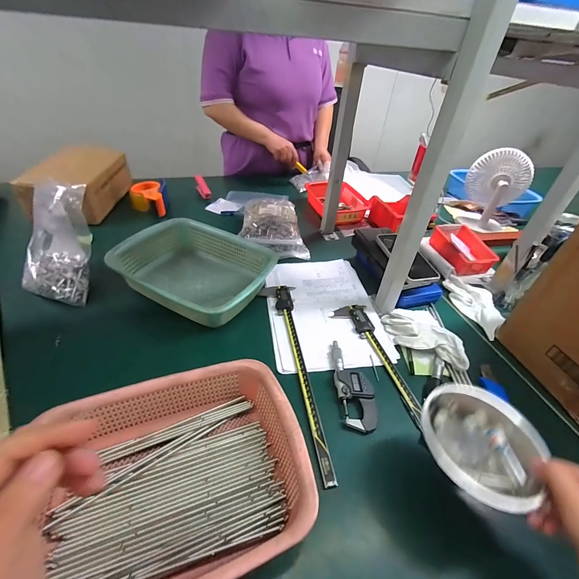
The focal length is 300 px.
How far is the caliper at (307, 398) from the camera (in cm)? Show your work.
Edges: (271, 286), (337, 485)
Actual span: about 35.6 cm
Span in pixels = sqrt((337 - 271)^2 + (485 - 286)^2) = 210 px
Distance from the camera = focal length * actual span / span in pixels = 300 * 35.6 / 210 = 50.9 cm
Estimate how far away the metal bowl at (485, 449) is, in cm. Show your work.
Edges: (429, 395), (544, 499)
Actual span: about 17.3 cm
Span in pixels = sqrt((544 - 429)^2 + (499 - 395)^2) = 155 px
Distance from the camera = focal length * actual span / span in pixels = 300 * 17.3 / 155 = 33.5 cm
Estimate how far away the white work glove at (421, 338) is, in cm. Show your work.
Edges: (380, 317), (465, 353)
Actual span: about 16.9 cm
Span in pixels = sqrt((465 - 380)^2 + (353 - 317)^2) = 92 px
Distance from the camera = focal length * actual span / span in pixels = 300 * 16.9 / 92 = 55.1 cm
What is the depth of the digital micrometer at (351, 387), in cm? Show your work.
Edges: (337, 342), (361, 432)
Actual span: about 15.1 cm
Span in pixels = sqrt((361 - 337)^2 + (432 - 342)^2) = 93 px
Distance from the camera = focal length * actual span / span in pixels = 300 * 15.1 / 93 = 48.7 cm
